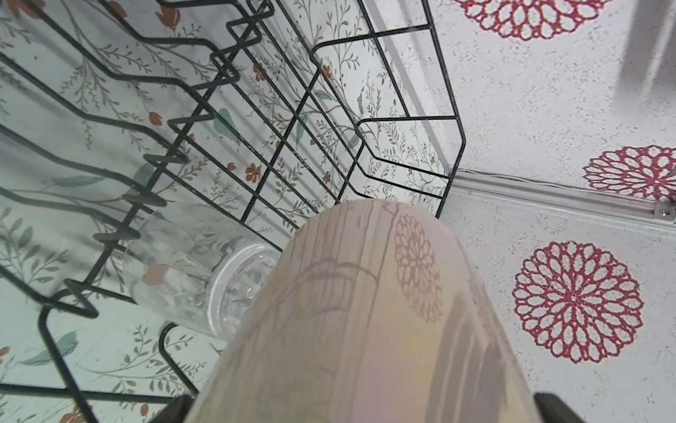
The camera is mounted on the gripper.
camera to the surface at column 503, row 194 distance pls Answer: 74.8 centimeters
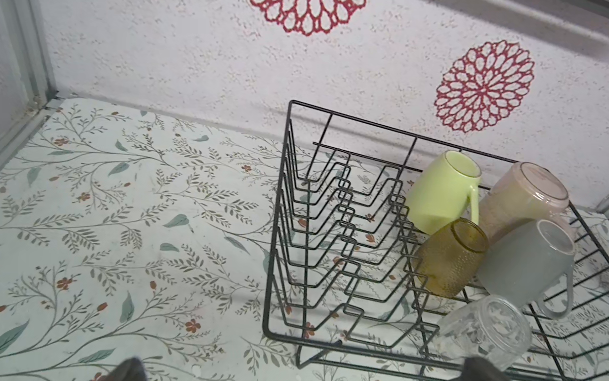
camera to the surface at column 515, row 254 distance pls Answer: 43.9 centimeters
